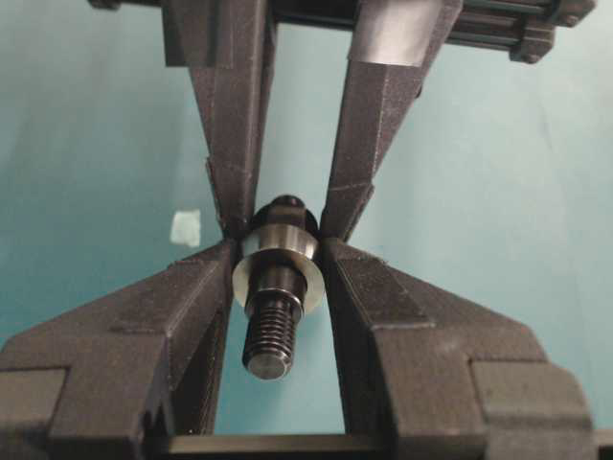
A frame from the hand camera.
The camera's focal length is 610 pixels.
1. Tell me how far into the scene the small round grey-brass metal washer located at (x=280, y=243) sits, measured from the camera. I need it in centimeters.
It's 15.6 cm away.
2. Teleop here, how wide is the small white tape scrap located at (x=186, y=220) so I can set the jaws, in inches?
Best guess: 0.4 in.
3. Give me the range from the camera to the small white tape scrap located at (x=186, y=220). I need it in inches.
It's roughly 9.6 in from the lens.
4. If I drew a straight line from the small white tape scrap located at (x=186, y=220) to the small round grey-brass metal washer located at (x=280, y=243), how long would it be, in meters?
Best guess: 0.097 m.
